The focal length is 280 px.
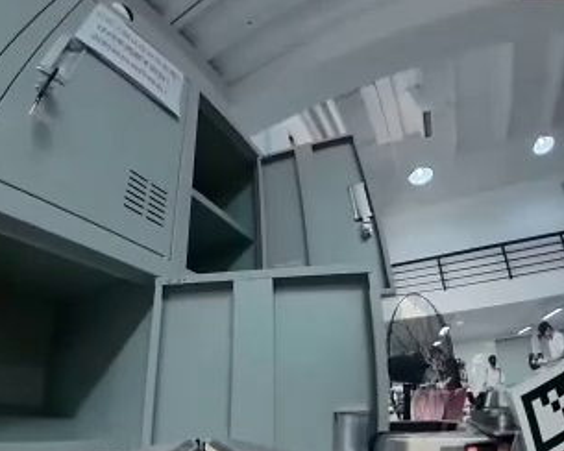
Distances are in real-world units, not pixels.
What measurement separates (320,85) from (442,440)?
1.639 metres

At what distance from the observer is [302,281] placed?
31.7 centimetres

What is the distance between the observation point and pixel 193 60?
56.81 inches

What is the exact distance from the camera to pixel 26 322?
1.287ft

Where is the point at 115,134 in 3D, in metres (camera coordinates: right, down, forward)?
(-0.207, -0.133, 0.332)

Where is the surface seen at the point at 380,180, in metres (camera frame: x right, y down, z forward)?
(2.057, -0.983, 6.232)

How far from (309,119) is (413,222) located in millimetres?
3525

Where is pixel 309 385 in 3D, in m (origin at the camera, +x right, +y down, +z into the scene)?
(0.036, 0.160, 0.262)

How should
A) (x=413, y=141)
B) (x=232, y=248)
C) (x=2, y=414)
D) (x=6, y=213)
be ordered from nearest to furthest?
1. (x=6, y=213)
2. (x=2, y=414)
3. (x=232, y=248)
4. (x=413, y=141)

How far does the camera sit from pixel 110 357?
0.320 metres

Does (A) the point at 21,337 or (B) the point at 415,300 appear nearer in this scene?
(A) the point at 21,337

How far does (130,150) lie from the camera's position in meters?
0.348

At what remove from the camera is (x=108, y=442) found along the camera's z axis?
8.45 inches

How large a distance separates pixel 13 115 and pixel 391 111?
5.522 meters

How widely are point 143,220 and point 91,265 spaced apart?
9.0cm

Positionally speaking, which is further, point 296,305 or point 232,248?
point 232,248

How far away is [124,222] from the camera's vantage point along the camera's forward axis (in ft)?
0.983

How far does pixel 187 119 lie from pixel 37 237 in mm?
373

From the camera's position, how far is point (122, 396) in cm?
27.8

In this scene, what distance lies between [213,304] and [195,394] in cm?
10.7

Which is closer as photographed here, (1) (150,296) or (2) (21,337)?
(1) (150,296)

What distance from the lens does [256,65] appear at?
5.439 ft

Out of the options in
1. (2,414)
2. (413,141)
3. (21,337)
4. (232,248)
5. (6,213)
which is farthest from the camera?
(413,141)
